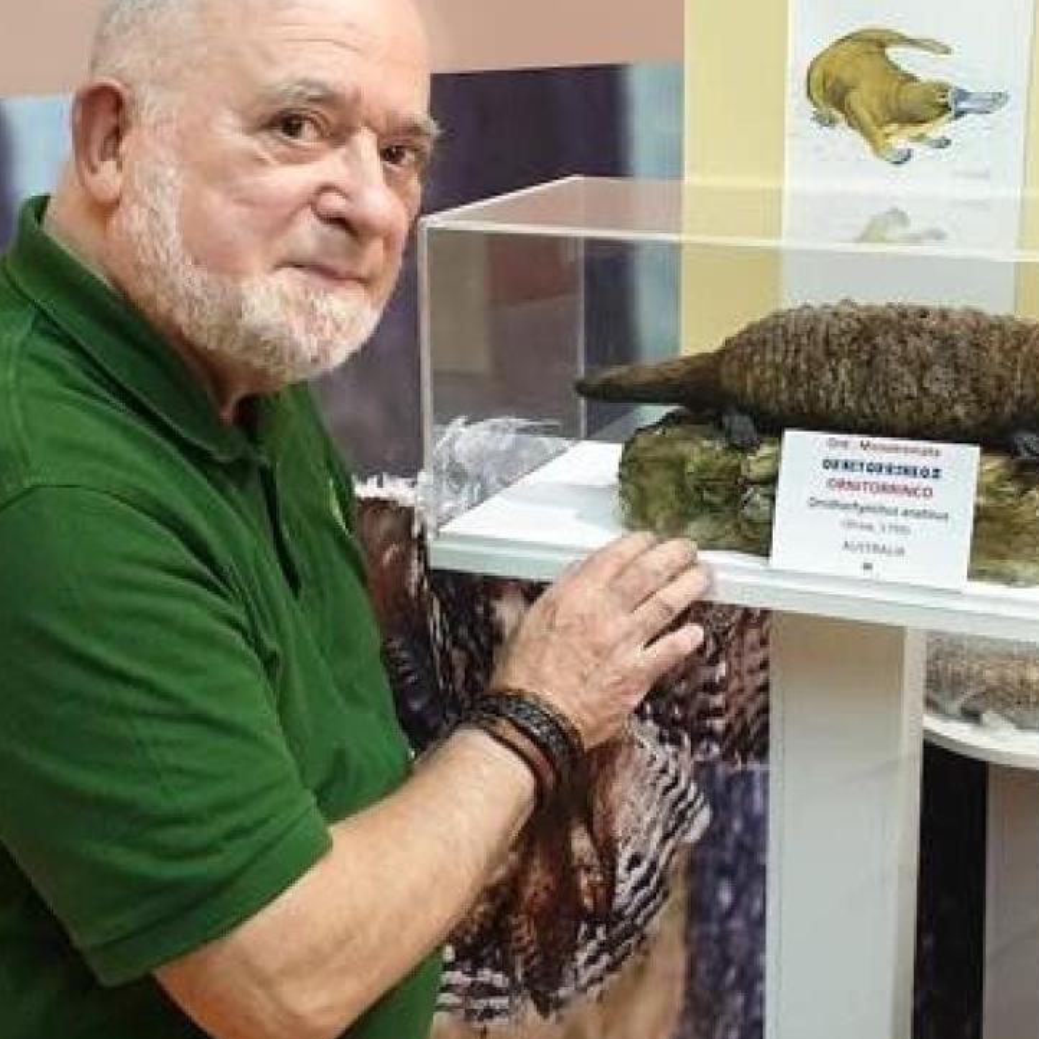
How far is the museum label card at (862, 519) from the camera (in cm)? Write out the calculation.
Edges: (774, 499), (974, 519)
Actual size ≈ 14.2 cm
Size in the image = √((974 - 774)² + (519 - 499)²) = 201 px
Focal length ≈ 1920 px
Distance from the camera = focal length × actual size / size in the image = 1920 × 14.2 / 201 = 135.6 cm
